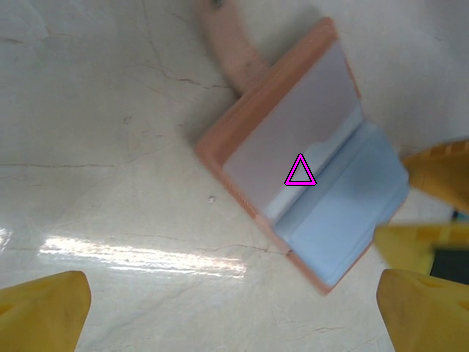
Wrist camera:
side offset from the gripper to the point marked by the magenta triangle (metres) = right by 0.043
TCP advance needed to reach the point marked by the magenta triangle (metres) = 0.094
